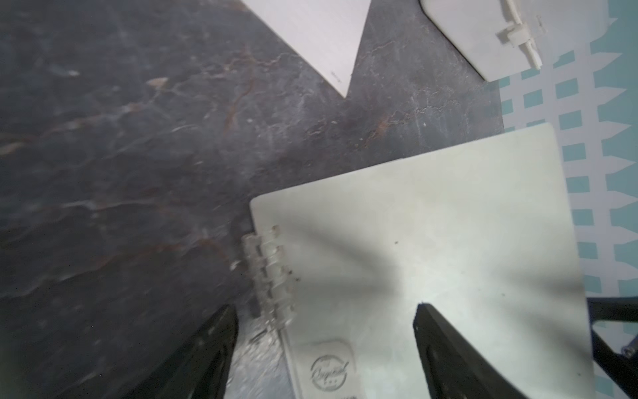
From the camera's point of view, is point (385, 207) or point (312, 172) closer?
point (385, 207)

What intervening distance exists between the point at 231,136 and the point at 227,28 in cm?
5.1

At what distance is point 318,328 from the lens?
0.378ft

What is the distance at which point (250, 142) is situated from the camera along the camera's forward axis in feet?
0.375

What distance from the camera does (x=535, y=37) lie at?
0.281 meters

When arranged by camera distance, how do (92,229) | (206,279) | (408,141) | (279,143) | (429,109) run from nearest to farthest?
(92,229)
(206,279)
(279,143)
(408,141)
(429,109)

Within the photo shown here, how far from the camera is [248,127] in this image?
0.114 m

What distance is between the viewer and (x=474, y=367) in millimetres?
63

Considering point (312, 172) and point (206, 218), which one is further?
point (312, 172)

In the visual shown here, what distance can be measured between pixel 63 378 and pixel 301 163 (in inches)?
4.65

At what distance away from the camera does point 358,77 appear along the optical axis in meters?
0.173

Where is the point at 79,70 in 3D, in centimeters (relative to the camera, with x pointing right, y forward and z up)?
(-8.4, 7.7, 4.0)

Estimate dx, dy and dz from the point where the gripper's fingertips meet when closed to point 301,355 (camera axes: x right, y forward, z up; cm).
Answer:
(-1.1, 2.1, -2.9)

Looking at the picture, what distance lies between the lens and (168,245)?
90mm

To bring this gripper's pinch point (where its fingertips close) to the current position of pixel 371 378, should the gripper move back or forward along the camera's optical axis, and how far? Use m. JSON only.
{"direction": "forward", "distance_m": 0.019}

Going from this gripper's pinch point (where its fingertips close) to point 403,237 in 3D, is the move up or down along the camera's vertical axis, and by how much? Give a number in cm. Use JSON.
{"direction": "up", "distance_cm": 3.0}

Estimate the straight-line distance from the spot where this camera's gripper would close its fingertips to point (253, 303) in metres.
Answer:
0.037

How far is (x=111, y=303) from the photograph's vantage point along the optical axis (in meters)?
0.078

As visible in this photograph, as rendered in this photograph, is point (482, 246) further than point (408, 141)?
No

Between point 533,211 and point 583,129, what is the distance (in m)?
0.524

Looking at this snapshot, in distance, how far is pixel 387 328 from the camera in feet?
0.370

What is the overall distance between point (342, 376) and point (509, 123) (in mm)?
625

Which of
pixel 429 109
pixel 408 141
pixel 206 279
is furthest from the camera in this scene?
pixel 429 109

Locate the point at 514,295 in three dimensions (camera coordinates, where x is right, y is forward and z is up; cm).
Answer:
(9.5, 11.0, -4.7)

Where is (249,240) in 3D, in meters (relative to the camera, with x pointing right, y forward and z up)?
(-0.036, 0.110, -0.022)
